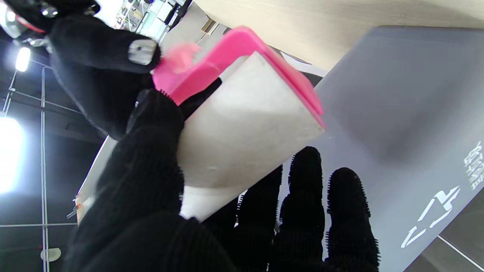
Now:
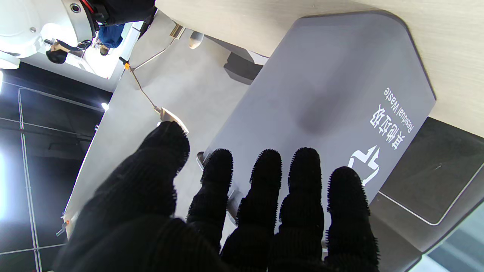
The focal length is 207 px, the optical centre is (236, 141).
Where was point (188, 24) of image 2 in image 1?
[222, 19]
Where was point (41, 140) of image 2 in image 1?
[59, 120]
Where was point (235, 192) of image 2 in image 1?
hidden
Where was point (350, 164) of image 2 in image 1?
[428, 206]
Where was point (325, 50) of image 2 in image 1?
[416, 68]
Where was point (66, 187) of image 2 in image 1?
[80, 169]
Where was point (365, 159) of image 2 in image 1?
[444, 200]
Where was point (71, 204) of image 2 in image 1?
[85, 188]
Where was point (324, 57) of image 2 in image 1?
[415, 77]
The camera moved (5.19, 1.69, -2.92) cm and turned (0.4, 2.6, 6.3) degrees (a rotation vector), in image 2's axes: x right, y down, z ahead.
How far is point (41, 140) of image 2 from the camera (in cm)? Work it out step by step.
Same point in image 1: (59, 120)
Lens distortion: small
Without the rotation = (59, 120) rotated by (-0.4, -2.6, -6.3) degrees = (41, 141)
Parallax in y = 141 - 140 = 1 px, too small to triangulate
Estimated depth ≈ 348.4 cm
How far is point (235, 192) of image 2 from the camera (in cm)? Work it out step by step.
Same point in image 1: hidden, so can't triangulate
Estimated depth ≈ 24.4 cm
